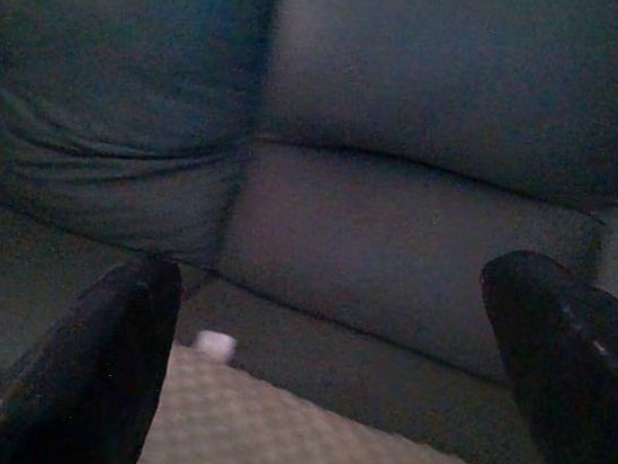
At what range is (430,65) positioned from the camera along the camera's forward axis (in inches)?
21.93

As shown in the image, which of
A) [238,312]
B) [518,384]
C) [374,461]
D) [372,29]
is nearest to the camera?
[518,384]

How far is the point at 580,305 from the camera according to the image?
0.07 m

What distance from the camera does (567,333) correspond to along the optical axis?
0.233ft

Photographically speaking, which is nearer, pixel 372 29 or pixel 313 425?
pixel 313 425

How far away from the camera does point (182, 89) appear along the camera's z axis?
667 mm

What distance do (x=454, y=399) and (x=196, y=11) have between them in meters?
0.62

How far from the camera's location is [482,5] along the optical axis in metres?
0.52

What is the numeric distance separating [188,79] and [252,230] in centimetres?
24.5

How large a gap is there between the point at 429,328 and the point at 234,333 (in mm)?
275

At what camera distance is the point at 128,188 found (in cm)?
73.2

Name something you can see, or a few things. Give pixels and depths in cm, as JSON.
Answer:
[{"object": "pillow", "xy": [311, 447], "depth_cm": 44.0}]

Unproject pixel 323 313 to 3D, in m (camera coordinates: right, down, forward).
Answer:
(0.022, 0.124, 0.685)

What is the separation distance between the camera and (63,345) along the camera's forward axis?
63 millimetres

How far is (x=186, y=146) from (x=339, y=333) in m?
0.37

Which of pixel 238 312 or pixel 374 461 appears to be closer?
pixel 374 461

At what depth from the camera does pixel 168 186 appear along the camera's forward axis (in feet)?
2.38

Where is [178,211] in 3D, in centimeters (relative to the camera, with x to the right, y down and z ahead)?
(-21.2, -3.3, 73.0)
